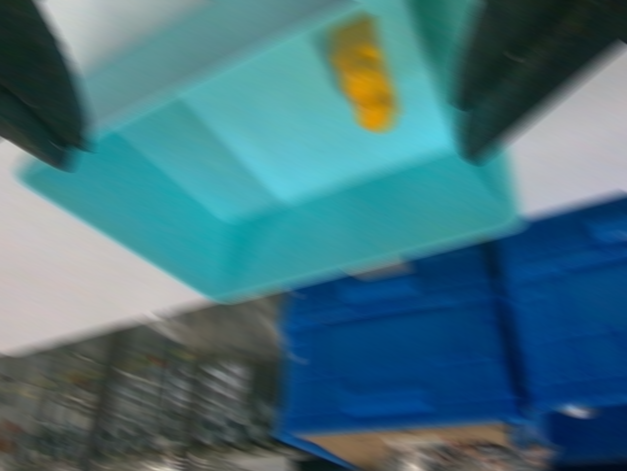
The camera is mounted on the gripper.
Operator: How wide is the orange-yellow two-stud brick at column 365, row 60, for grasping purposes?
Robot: 0.031 meters
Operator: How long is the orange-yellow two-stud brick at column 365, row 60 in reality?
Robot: 0.075 meters
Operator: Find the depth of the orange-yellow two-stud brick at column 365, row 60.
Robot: 0.300 meters
